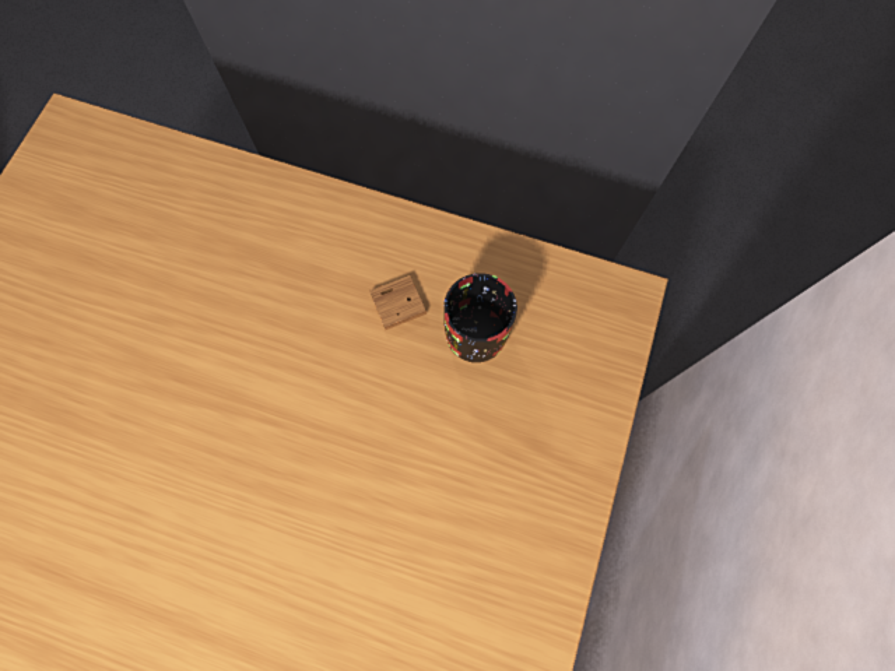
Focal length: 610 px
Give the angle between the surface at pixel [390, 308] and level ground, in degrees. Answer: around 1 degree
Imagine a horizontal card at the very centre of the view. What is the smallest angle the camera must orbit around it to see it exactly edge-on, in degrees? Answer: around 72 degrees
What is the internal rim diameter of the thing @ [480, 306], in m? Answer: around 0.082 m
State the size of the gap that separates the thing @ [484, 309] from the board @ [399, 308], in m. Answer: around 0.032 m
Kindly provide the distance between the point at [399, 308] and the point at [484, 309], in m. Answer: around 0.118 m
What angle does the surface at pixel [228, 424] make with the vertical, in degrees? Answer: around 90 degrees
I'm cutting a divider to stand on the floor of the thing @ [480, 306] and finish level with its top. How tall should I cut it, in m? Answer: around 0.100 m
